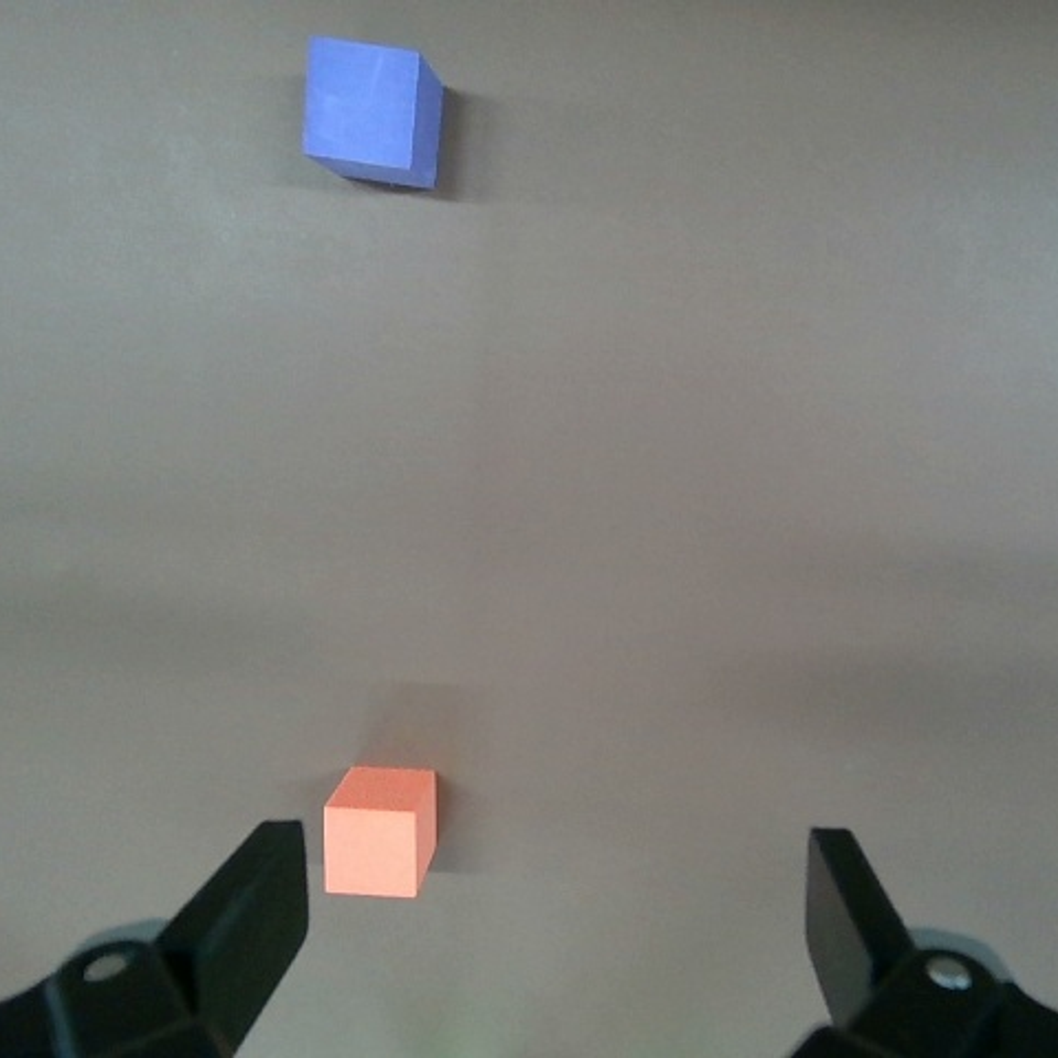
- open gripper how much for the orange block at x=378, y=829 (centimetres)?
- My estimate is 7.7 centimetres.
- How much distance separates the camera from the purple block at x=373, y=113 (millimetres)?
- The depth is 460 millimetres.
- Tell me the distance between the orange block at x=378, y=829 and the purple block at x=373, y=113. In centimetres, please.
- approx 43.0 centimetres
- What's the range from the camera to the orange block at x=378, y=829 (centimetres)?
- Roughly 55.0 centimetres from the viewpoint.
